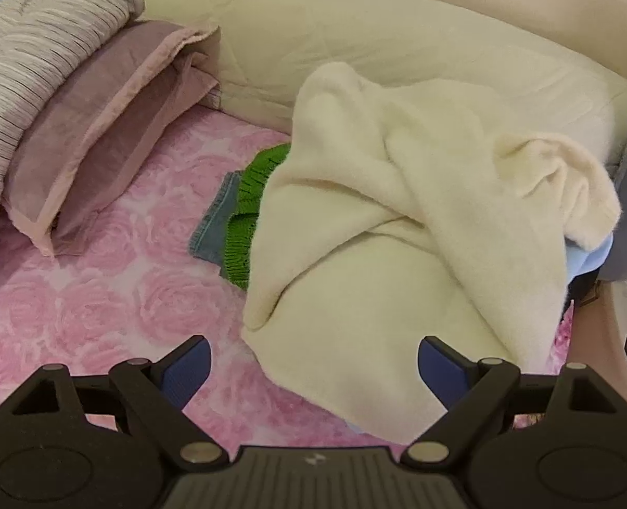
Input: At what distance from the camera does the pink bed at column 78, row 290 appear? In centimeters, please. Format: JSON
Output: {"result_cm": 50.8}
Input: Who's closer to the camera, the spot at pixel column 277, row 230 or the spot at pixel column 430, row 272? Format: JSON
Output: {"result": "spot at pixel column 430, row 272"}
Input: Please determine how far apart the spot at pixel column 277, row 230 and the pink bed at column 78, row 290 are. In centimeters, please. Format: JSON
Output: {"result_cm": 35.7}
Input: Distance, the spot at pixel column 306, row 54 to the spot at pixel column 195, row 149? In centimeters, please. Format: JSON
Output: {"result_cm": 25.3}
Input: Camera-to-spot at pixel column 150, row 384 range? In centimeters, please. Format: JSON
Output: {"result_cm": 8.5}
